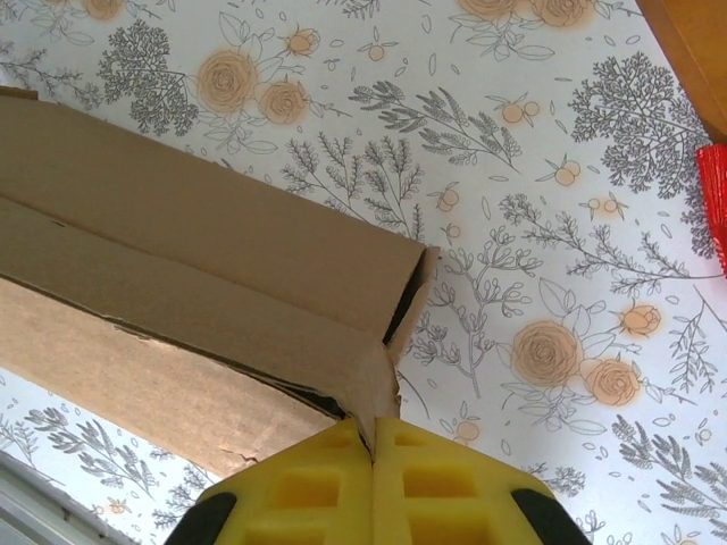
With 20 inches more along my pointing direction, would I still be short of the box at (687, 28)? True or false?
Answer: False.
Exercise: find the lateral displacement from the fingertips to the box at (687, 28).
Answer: Right: 6.6 inches.
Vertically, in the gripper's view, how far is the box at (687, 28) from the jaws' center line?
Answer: Up: 3.5 inches.
